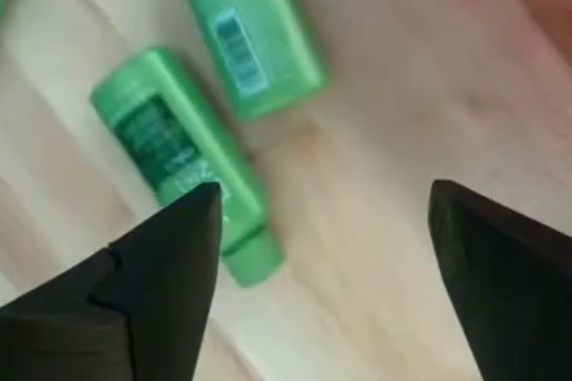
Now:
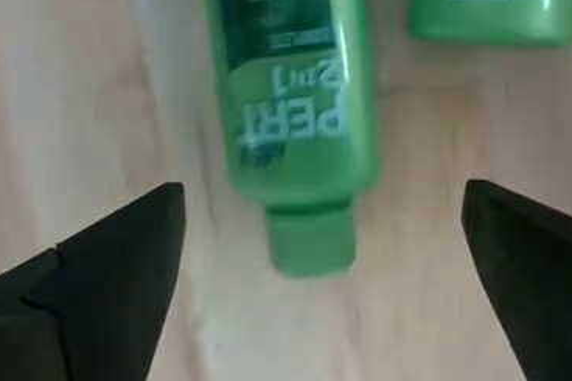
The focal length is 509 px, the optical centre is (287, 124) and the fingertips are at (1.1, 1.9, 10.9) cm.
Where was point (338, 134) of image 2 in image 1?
[227, 198]
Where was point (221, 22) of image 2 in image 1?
[138, 168]
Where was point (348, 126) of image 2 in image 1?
[232, 190]
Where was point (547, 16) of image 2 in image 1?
[311, 73]
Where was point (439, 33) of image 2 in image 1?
[261, 111]
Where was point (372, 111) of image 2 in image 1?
[248, 171]
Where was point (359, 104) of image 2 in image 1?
[235, 174]
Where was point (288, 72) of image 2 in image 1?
[183, 180]
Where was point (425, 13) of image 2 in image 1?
[242, 108]
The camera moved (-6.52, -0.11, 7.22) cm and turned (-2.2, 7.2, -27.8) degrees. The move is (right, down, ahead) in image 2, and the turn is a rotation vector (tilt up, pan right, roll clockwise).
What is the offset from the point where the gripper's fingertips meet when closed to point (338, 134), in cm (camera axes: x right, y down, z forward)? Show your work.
Match in image 1: (227, 198)
Lens distortion: small
With the camera's turn undone = (227, 198) rotated by (2.2, -7.2, 27.8) degrees = (140, 128)
Disparity in x = 140 - 338 = -198 px
Pixels from centre = 140 - 287 = -147 px
Depth = (focal length × move right - pixels from centre × move ahead) / disparity = (509 × (-6.52) - (-147) × 7.22) / (-198) = (-3318.68 - (-1061.34)) / (-198) = -2257.34 / (-198) = 11.4 cm
Right of the camera = (x - centre x) × depth / focal length = (338 - 287) × 11.4 / 509 = 1.1 cm
Down from the camera = (y - centre y) × depth / focal length = (134 - 124) × 11.4 / 509 = 0.2 cm
Offset = (right, down, depth) - fingertips = (1.1, 0.2, 11.4) - (1.1, 1.9, 10.9) = (0.0, -1.7, 0.5) cm
Between the fingers? maybe
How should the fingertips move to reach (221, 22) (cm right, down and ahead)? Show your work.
Match in image 1: (138, 168)
Lens distortion: small
With the camera's turn undone = (138, 168) rotated by (2.2, -7.2, 27.8) degrees = (69, 57)
Disparity in x = 69 - 221 = -152 px
Pixels from centre = 69 - 287 = -218 px
Depth = (focal length × move right - pixels from centre × move ahead) / disparity = (509 × (-6.52) - (-218) × 7.22) / (-152) = (-3318.68 - (-1573.96)) / (-152) = -1744.72 / (-152) = 11.5 cm
Right of the camera = (x - centre x) × depth / focal length = (221 - 287) × 11.5 / 509 = -1.5 cm
Down from the camera = (y - centre y) × depth / focal length = (22 - 124) × 11.5 / 509 = -2.3 cm
Offset = (right, down, depth) - fingertips = (-1.5, -2.3, 11.5) - (1.1, 1.9, 10.9) = (-2.6, -4.2, 0.6) cm
Between the fingers? no
